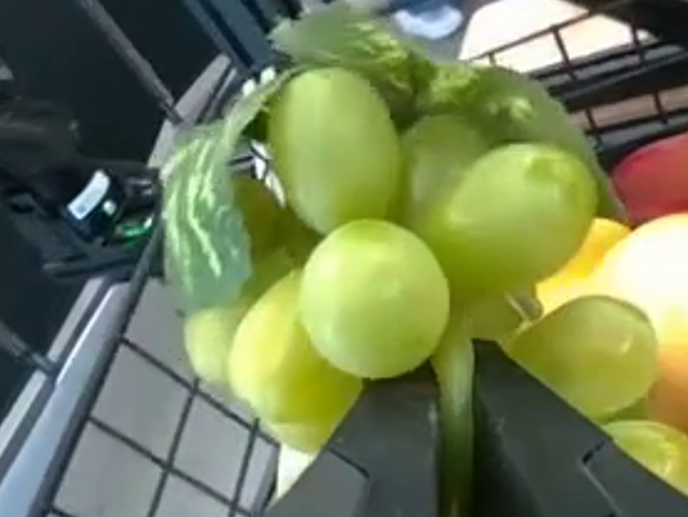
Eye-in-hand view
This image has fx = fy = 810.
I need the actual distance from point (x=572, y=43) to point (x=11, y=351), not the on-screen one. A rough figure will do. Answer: Roughly 207 centimeters.
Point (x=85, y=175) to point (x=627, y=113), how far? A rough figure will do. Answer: Roughly 36 centimeters.
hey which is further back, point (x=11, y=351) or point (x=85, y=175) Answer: Point (x=11, y=351).
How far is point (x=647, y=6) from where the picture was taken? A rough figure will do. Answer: Roughly 30 centimeters.
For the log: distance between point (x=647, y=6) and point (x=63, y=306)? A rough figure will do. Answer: Roughly 222 centimeters.
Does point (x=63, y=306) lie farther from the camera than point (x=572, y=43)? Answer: Yes.
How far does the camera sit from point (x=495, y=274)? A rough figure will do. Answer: Roughly 10 centimeters.
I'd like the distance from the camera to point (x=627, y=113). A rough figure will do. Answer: Roughly 36 centimeters.
